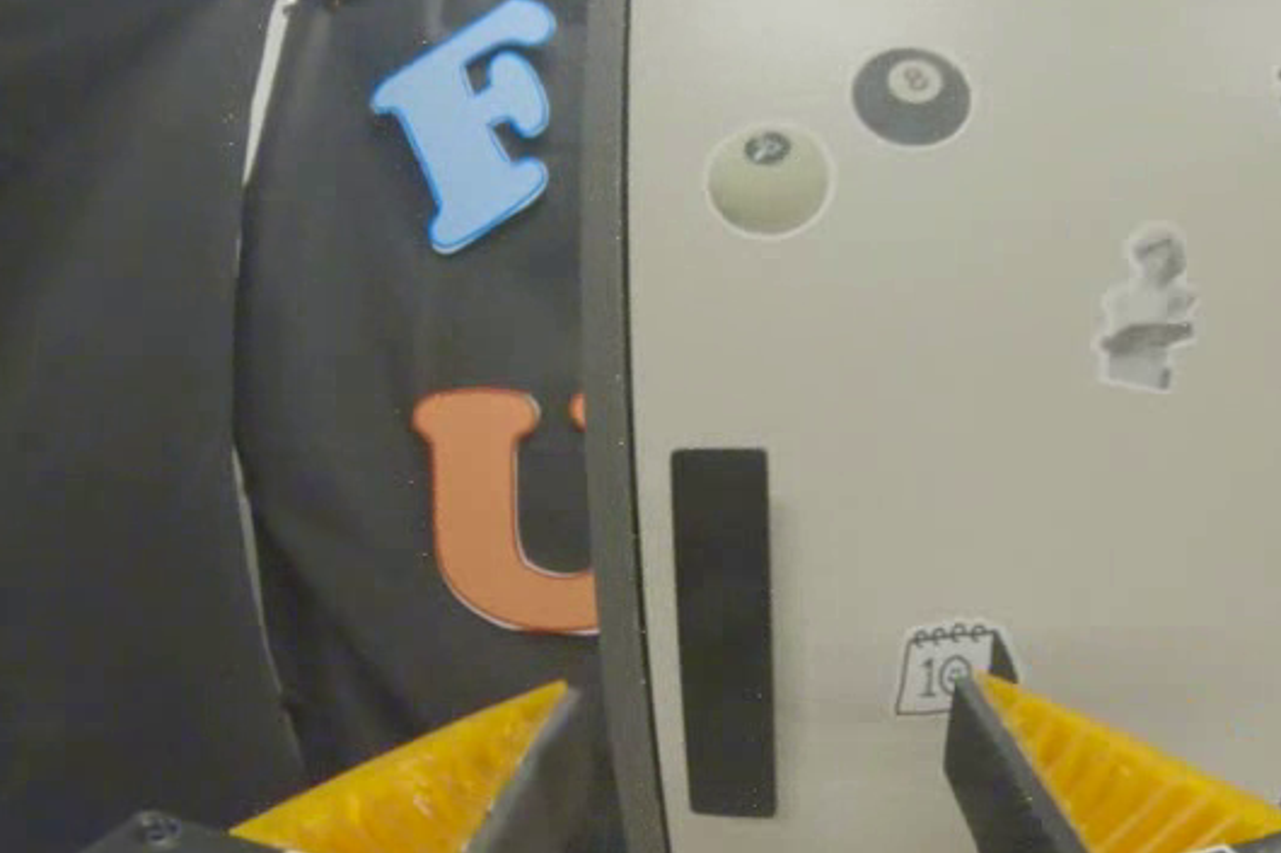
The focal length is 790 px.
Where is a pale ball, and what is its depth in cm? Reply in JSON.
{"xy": [767, 180], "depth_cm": 27.2}
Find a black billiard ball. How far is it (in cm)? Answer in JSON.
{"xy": [914, 97], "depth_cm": 26.1}
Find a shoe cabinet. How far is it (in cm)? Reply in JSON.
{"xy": [1086, 445], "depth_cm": 25.0}
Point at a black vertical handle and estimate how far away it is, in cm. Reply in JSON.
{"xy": [726, 634], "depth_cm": 27.2}
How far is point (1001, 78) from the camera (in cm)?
25.4
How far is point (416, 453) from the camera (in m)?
0.974
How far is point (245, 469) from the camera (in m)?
1.014
